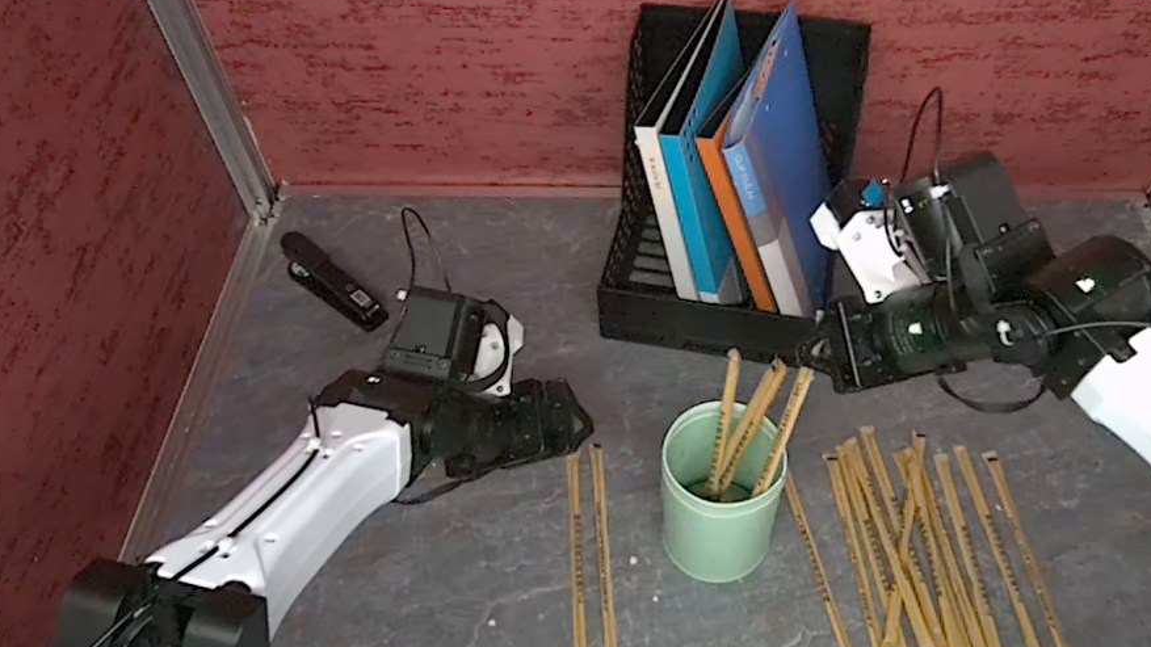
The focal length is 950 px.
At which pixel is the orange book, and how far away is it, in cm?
(711, 147), 86.7 cm
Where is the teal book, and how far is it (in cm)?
(698, 181), 89.6 cm
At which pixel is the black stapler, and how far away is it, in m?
(307, 261), 1.110 m
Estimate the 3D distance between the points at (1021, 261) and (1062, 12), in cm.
61.2
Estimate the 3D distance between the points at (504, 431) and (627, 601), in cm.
23.3
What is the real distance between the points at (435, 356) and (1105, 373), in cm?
45.0
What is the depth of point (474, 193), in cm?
125.0
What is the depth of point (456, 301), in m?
0.717
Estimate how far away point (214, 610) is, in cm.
44.3
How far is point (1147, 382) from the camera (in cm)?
47.8
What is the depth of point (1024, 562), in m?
0.921
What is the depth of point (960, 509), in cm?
95.1
